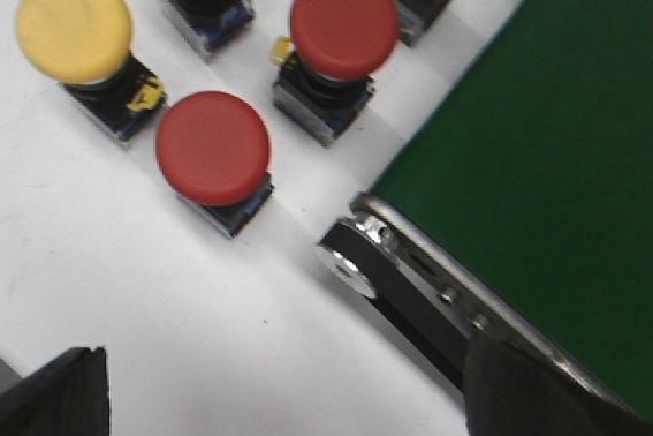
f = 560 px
Q1. How wide is the red button at (x=213, y=150) from the gripper's point of view, in centimetres?
A1. 3.7 centimeters, roughly.

Q2. Could you tell me how far apart the yellow button at (x=75, y=40) and the red button at (x=213, y=150) really are, in centimetres?
A2. 5.8 centimeters

